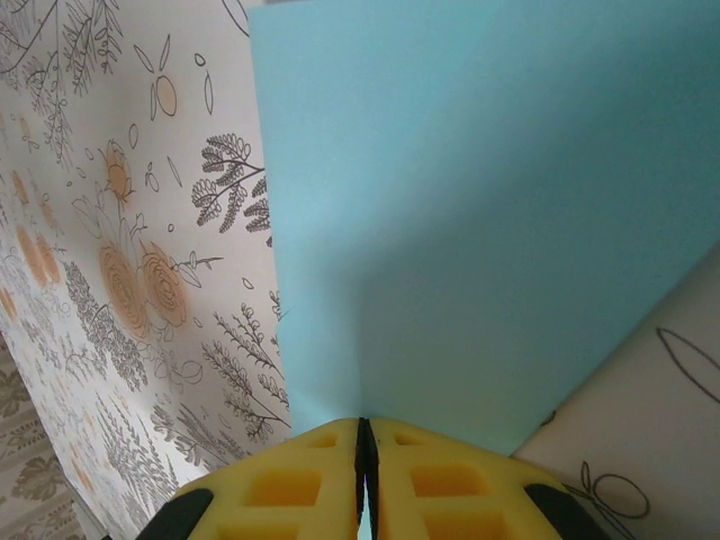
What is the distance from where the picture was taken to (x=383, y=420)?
0.087m

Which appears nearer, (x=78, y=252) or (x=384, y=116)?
(x=384, y=116)

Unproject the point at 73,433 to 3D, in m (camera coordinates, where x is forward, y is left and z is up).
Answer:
(0.407, 0.272, -0.154)

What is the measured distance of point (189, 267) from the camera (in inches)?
4.96

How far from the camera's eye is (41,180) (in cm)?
20.0

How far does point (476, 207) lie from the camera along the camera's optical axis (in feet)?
0.201

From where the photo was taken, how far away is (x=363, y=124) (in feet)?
0.228

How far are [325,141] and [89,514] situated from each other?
675 mm

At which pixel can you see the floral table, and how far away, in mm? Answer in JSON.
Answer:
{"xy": [135, 281], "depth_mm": 160}

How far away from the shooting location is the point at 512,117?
0.054 m

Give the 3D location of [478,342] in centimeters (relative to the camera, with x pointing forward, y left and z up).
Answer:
(6.9, -1.8, -1.1)

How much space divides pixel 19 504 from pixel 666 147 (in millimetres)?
841

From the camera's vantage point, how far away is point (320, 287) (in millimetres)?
90

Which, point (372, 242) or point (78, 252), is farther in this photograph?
point (78, 252)

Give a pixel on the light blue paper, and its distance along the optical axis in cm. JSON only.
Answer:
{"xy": [484, 203], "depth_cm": 6.0}

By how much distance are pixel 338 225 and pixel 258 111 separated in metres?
0.027

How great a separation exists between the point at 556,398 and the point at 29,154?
0.777ft

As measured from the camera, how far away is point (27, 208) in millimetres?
236
